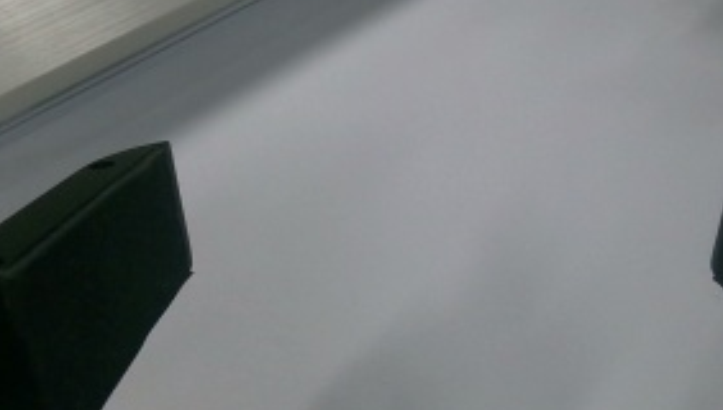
<question>how far away is the spot at (244, 208) from the camera in this shot
(1) 1.9 centimeters (2) 18.5 centimeters (3) 8.6 centimeters (4) 4.0 centimeters</question>
<answer>2</answer>
<question>From the camera, how far is the spot at (578, 401)?
(1) 7.0 centimeters (2) 14.5 centimeters</question>
<answer>2</answer>
<question>The spot at (201, 260) and the spot at (198, 398): which one is nearer to the camera?
(1) the spot at (198, 398) (2) the spot at (201, 260)</question>
<answer>1</answer>
<question>The spot at (80, 406) or the spot at (544, 208): which one is nearer the camera?
(1) the spot at (544, 208) (2) the spot at (80, 406)</question>
<answer>2</answer>
<question>What is the depth value of the spot at (437, 152)?
(1) 38.8 centimeters (2) 19.7 centimeters</question>
<answer>2</answer>
<question>Estimate the real-world distance between the spot at (578, 401) and the spot at (437, 152).
(1) 9.3 centimeters (2) 3.3 centimeters (3) 5.5 centimeters</question>
<answer>1</answer>
